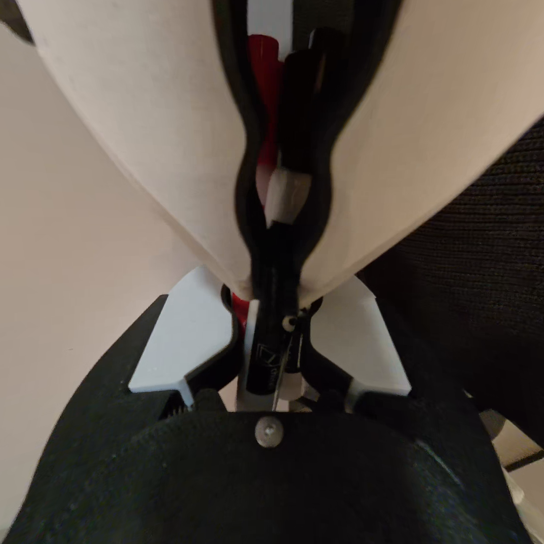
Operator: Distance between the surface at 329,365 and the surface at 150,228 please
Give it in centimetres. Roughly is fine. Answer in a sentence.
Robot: The distance separating the surface at 329,365 and the surface at 150,228 is roughly 14 centimetres.
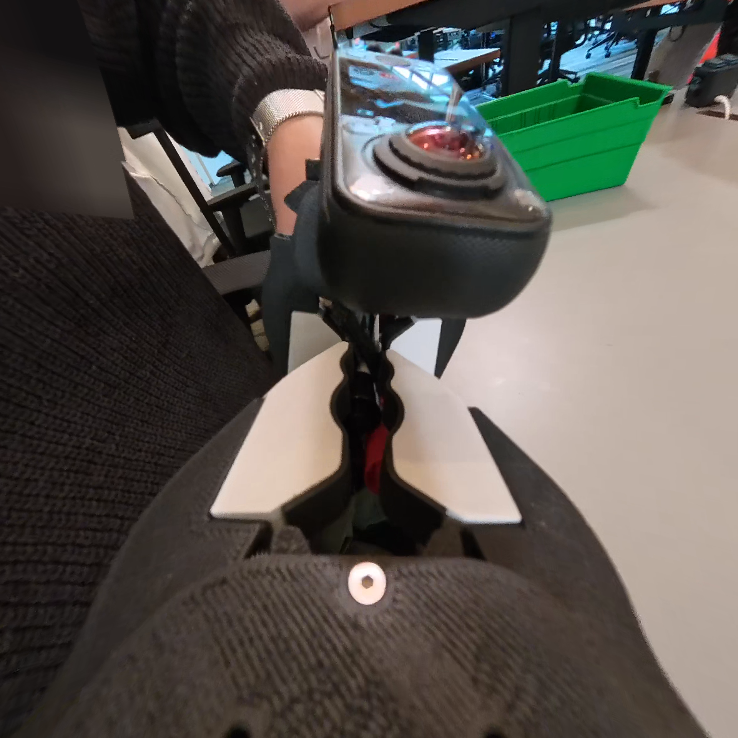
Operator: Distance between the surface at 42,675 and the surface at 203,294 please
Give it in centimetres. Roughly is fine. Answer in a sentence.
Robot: The distance separating the surface at 42,675 and the surface at 203,294 is roughly 22 centimetres.
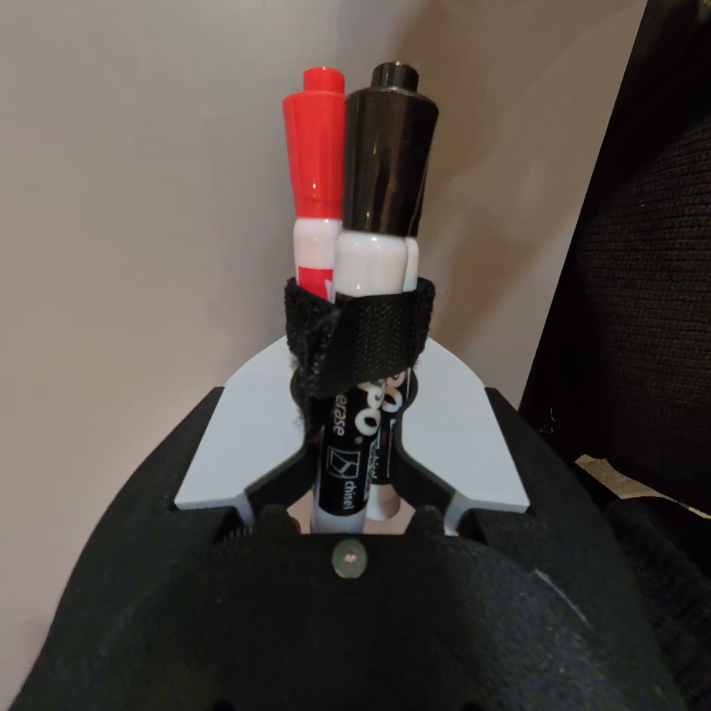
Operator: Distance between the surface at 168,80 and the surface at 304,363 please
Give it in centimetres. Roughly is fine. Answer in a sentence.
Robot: The distance separating the surface at 168,80 and the surface at 304,363 is roughly 14 centimetres.
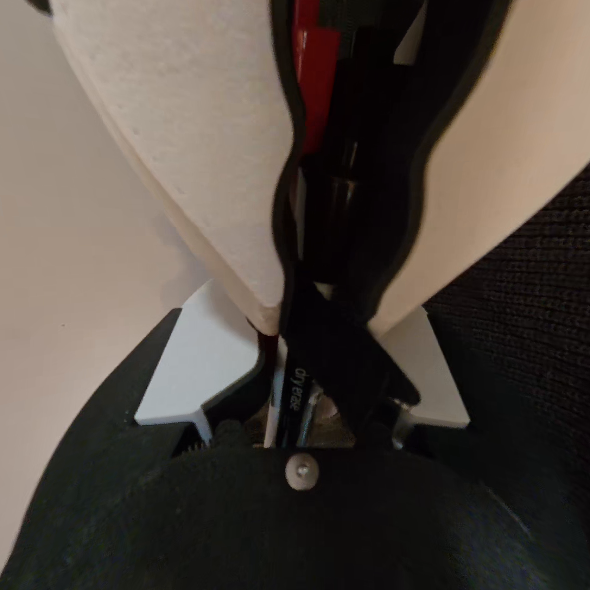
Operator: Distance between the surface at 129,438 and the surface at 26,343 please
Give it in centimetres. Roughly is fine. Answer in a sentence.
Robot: The distance separating the surface at 129,438 and the surface at 26,343 is roughly 15 centimetres.
